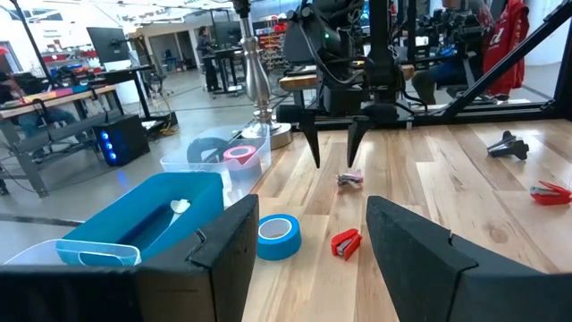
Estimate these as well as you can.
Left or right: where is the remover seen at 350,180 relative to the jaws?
right

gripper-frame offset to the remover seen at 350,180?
right 94 mm, then down 137 mm, then forward 355 mm

